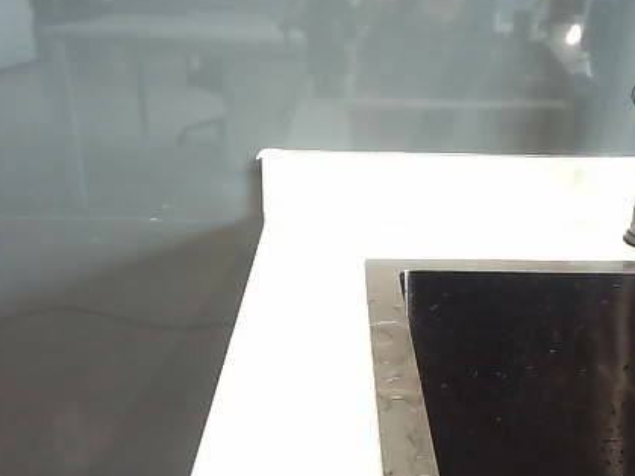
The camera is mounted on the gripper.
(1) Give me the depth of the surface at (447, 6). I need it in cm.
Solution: It's roughly 59.4 centimeters from the lens.
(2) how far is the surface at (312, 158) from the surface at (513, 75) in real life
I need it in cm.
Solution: I get 19.4 centimeters.
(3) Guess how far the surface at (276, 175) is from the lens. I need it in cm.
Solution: The depth is 64.2 centimeters.
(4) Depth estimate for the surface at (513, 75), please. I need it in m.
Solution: 0.611 meters, roughly.
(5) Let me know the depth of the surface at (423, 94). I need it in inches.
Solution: It's roughly 24.3 inches from the lens.
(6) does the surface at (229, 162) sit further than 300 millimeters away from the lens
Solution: yep
